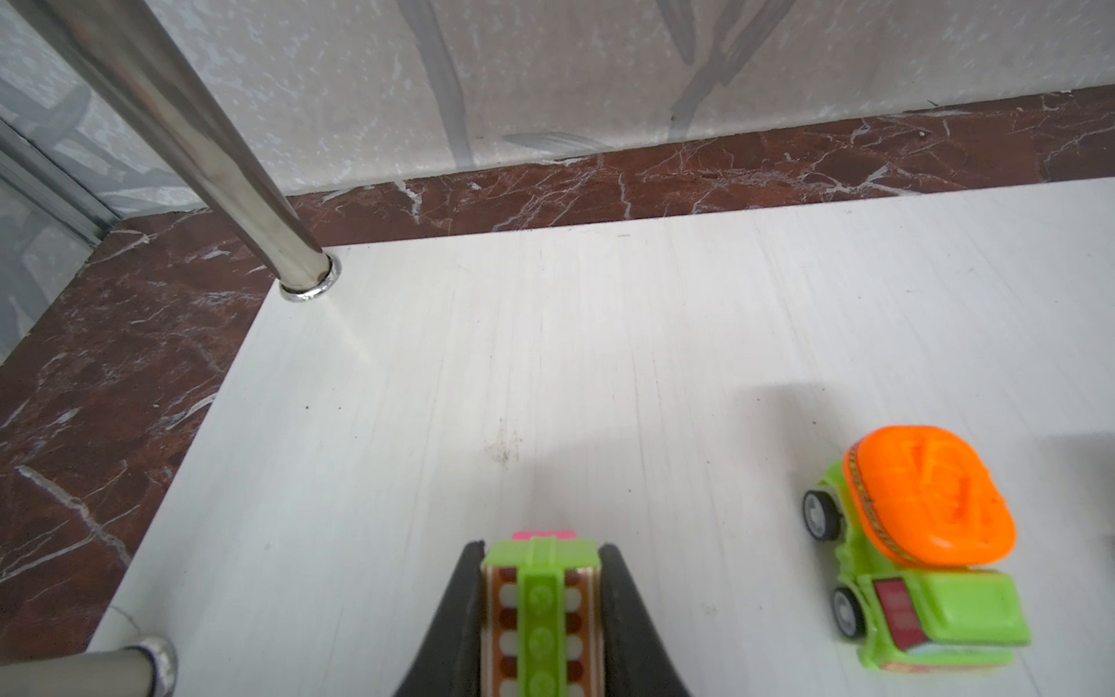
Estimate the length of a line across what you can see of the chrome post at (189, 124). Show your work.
True size ~ 2.8 cm
Endpoints: (158, 154), (215, 100)
Size in pixels = sqrt((215 - 158)**2 + (154 - 100)**2) = 79 px
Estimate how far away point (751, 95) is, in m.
0.343
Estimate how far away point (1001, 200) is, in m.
0.176
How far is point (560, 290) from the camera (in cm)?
17.9
